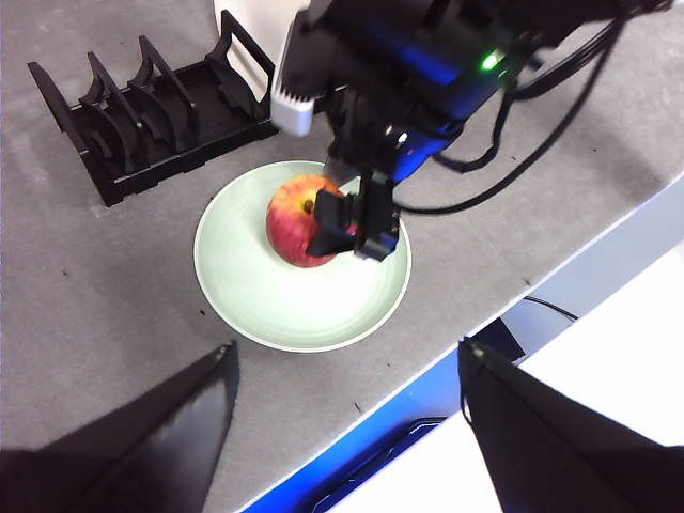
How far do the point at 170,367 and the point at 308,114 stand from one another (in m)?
0.241

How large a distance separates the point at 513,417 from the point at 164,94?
0.518 metres

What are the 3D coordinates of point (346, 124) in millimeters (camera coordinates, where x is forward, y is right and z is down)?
(324, -2, -89)

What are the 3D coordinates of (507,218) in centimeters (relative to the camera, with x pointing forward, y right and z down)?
(53.2, 17.2, -4.2)

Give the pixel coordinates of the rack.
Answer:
[140,119]

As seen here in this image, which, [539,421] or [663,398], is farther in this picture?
[663,398]

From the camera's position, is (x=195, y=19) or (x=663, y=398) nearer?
(x=663, y=398)

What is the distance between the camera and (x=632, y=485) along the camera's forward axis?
2.58 inches

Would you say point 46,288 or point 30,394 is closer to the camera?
point 30,394

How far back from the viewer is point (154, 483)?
86 millimetres

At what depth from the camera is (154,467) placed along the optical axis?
0.280 ft

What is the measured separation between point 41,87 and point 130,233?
14.8cm

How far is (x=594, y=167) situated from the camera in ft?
1.917

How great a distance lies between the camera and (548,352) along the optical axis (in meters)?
0.472

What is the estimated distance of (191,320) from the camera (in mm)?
428

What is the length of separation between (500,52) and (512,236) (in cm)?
30.0

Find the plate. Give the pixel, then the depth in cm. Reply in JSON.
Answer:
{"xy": [277, 310], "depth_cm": 43.6}

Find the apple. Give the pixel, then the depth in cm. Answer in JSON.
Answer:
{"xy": [300, 218], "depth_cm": 40.6}

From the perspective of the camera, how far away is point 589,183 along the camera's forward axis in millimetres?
572

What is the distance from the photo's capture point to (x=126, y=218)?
46.3 cm
